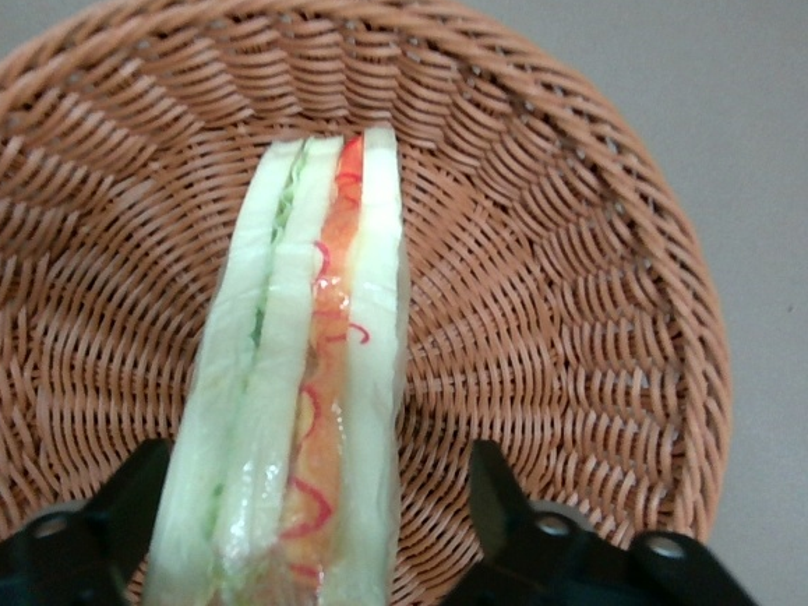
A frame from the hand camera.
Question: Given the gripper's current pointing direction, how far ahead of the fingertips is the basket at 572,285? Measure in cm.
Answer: Looking down the gripper's axis, the fingertips are behind the basket at 572,285 by 5.4 centimeters.

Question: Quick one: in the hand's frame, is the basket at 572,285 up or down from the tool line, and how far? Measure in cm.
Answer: Relative to where the jaws point in the wrist view, the basket at 572,285 is 4.1 centimeters up.

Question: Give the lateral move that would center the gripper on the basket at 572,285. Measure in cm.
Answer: The left/right gap between the gripper fingers and the basket at 572,285 measures 9.3 centimeters to the right.

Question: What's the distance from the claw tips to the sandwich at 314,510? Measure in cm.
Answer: From the fingertips, the distance to the sandwich at 314,510 comes to 5.6 centimeters.

